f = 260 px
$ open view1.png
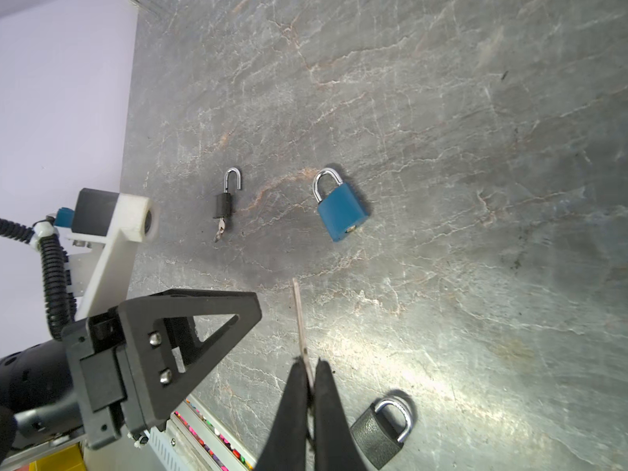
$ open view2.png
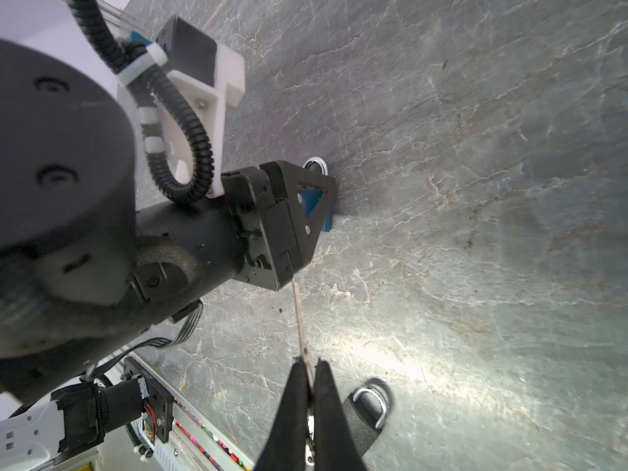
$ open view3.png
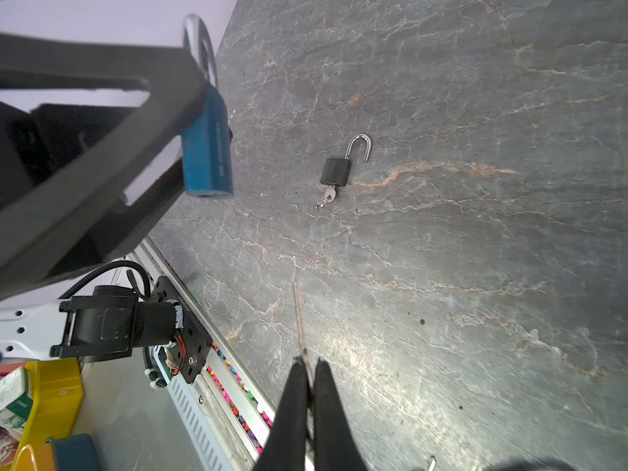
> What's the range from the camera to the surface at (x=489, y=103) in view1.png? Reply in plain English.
The distance from the camera to the surface at (x=489, y=103) in view1.png is 17.8 centimetres.
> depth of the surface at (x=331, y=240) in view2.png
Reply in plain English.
By my estimate, the surface at (x=331, y=240) in view2.png is 23.6 centimetres from the camera.
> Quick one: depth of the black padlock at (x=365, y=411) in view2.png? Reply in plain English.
The distance from the camera to the black padlock at (x=365, y=411) in view2.png is 21.1 centimetres.
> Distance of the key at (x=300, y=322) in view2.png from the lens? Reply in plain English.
The key at (x=300, y=322) in view2.png is at a depth of 20.8 centimetres.
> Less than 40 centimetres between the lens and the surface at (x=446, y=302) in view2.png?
Yep
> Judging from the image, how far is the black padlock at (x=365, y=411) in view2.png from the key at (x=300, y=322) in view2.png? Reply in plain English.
A straight line from the black padlock at (x=365, y=411) in view2.png to the key at (x=300, y=322) in view2.png would be 8.2 centimetres long.
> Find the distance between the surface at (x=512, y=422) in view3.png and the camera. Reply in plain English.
The distance between the camera and the surface at (x=512, y=422) in view3.png comes out to 18.9 centimetres.
